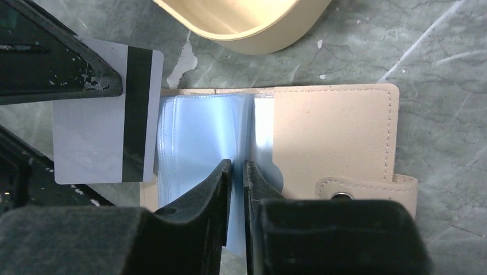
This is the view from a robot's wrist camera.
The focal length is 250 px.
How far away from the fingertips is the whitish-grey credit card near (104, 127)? 8.1 centimetres
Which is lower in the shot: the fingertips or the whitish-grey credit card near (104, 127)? the fingertips
